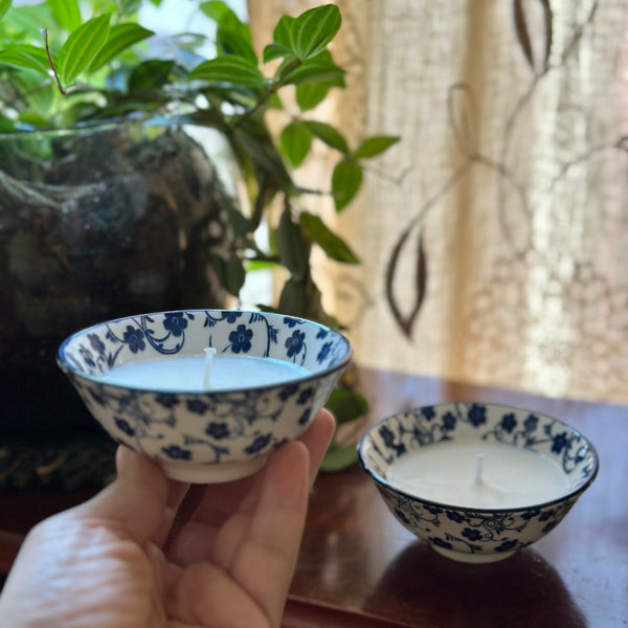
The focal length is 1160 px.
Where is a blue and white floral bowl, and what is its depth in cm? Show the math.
Position in the image: (205, 415)
Edge pixels: (75, 387), (333, 387)
Size in the image = 333 − 75 = 258 px
Physical size ≈ 9.6 cm
Depth = focal length × physical size / size in the image = 1160 × 9.6 / 258 = 43.2 cm
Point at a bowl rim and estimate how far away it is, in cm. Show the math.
Position in the image: (195, 394)
Edge pixels: (57, 354), (352, 352)
Size in the image = √((352 − 57)² + (354 − 352)²) = 295 px
Physical size ≈ 11.0 cm
Depth = focal length × physical size / size in the image = 1160 × 11.0 / 295 = 43.3 cm
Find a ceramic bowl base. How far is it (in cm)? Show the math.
Position in the image: (211, 471)
Edge pixels: (165, 473), (263, 466)
Size in the image = √((263 − 165)² + (473 − 466)²) = 98 px
Physical size ≈ 3.8 cm
Depth = focal length × physical size / size in the image = 1160 × 3.8 / 98 = 45.0 cm
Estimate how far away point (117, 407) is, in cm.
41.9
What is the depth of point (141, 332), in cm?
49.0
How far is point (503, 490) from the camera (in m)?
0.544
